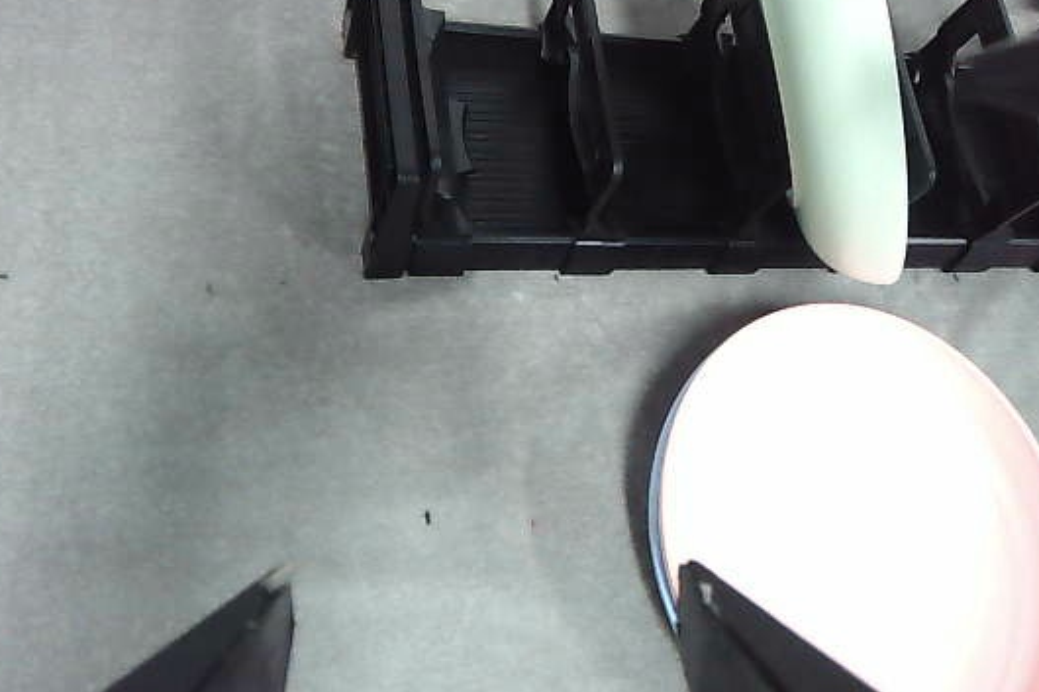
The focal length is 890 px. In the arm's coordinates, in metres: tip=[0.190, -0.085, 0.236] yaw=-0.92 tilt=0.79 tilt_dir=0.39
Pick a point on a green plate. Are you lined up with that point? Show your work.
Green plate: at (836, 83)
Spot straight below the gripper: (336, 690)
Gap right in the image ~ 0.129 m
Gap up in the image ~ 0.172 m
Image right, in the arm's axes = (cos(yaw), sin(yaw)) = (cos(-0.92), sin(-0.92)) = (0.606, -0.796)
Image up, in the arm's axes = (-sin(yaw), cos(yaw)) = (0.796, 0.606)
Move = gap right * image right + gap up * image up = 0.129 * (0.606, -0.796) + 0.172 * (0.796, 0.606) = (0.215, 0.002) m
Goal = tip + move = (0.190, -0.085) + (0.215, 0.002) = (0.405, -0.083) m
Length of the move = sqrt(0.215**2 + 0.002**2) = 0.215 m
Lined up (within 0.02 m)? 0.215 >= 0.02, so no
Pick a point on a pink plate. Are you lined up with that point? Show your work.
Pink plate: at (875, 494)
Spot straight below the gripper: (336, 690)
Gap right in the image ~ 0.234 m
Gap up in the image ~ 0.087 m
Image right, in the arm's axes = (cos(yaw), sin(yaw)) = (cos(-0.92), sin(-0.92)) = (0.606, -0.796)
Image up, in the arm's axes = (-sin(yaw), cos(yaw)) = (0.796, 0.606)
Move = gap right * image right + gap up * image up = 0.234 * (0.606, -0.796) + 0.087 * (0.796, 0.606) = (0.211, -0.134) m
Goal = tip + move = (0.190, -0.085) + (0.211, -0.134) = (0.401, -0.219) m
Length of the move = sqrt(0.211**2 + (-0.134)**2) = 0.250 m
Lined up (within 0.02 m)? 0.250 >= 0.02, so no
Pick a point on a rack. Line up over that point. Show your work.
Rack: at (493, 122)
Spot straight below the gripper: (336, 690)
Gap right in the image ~ 0.052 m
Gap up in the image ~ 0.240 m
Image right, in the arm's axes = (cos(yaw), sin(yaw)) = (cos(-0.92), sin(-0.92)) = (0.606, -0.796)
Image up, in the arm's axes = (-sin(yaw), cos(yaw)) = (0.796, 0.606)
Move = gap right * image right + gap up * image up = 0.052 * (0.606, -0.796) + 0.240 * (0.796, 0.606) = (0.223, 0.104) m
Goal = tip + move = (0.190, -0.085) + (0.223, 0.104) = (0.413, 0.019) m
Length of the move = sqrt(0.223**2 + 0.104**2) = 0.246 m
Lined up before moving (within 0.02 m)? 0.246 >= 0.02, so no
